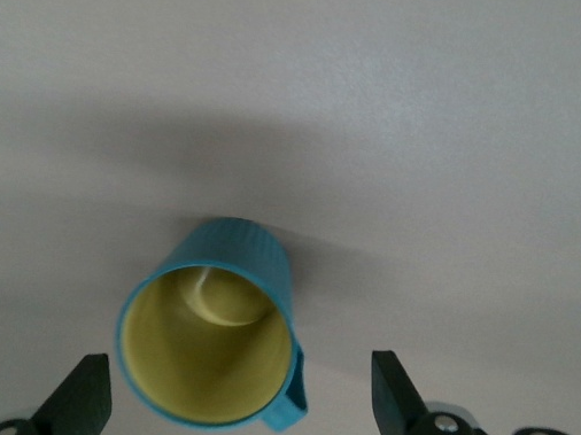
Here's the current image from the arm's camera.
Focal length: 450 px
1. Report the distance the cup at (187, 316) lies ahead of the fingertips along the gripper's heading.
10.8 cm.
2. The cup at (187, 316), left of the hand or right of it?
Left.
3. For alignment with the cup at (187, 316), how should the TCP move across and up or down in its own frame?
3.9 cm left, 2.6 cm down.
